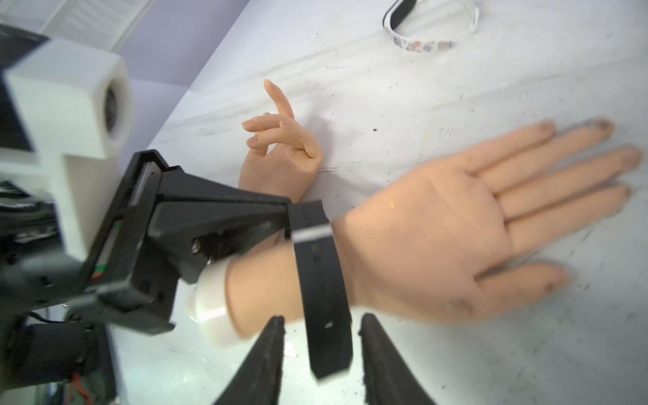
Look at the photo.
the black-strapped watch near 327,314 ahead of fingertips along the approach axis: 8 millimetres
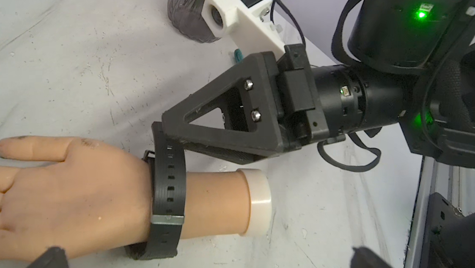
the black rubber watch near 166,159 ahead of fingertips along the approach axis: 94 millimetres
